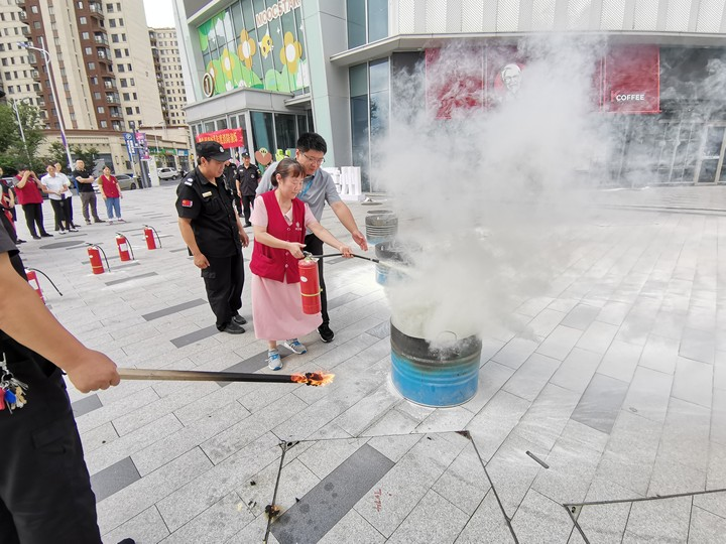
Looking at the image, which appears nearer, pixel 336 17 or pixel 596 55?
pixel 596 55

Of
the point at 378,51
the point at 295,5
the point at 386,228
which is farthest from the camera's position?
the point at 295,5

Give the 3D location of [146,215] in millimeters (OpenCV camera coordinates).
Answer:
(-8508, -2241, 13781)

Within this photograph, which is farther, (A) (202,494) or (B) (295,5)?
(B) (295,5)

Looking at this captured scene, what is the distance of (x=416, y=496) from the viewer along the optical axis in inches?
77.5

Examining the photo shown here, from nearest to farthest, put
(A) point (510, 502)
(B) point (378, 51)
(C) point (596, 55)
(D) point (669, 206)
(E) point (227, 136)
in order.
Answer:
(A) point (510, 502) → (C) point (596, 55) → (D) point (669, 206) → (B) point (378, 51) → (E) point (227, 136)

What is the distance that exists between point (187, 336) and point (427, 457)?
2.98 metres

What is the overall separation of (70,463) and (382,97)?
15302 mm

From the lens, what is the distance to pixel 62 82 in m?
52.2

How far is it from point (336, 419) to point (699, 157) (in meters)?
12.7

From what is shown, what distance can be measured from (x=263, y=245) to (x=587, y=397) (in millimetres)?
2923

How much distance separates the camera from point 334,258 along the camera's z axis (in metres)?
6.93

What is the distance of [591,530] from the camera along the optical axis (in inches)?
69.0

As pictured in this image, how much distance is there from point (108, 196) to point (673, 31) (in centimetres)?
1374

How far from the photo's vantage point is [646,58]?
4531 millimetres

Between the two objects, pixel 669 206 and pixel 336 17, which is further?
pixel 336 17

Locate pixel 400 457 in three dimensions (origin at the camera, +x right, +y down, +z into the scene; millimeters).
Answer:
(240, 1180, 2223)

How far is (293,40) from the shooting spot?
16875 millimetres

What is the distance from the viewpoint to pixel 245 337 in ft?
12.6

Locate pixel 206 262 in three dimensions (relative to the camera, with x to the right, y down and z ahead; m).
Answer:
(-1.58, -0.10, 3.53)

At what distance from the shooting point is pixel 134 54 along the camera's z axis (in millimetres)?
58344

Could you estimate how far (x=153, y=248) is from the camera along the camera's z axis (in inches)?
318

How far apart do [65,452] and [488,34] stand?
19.8ft
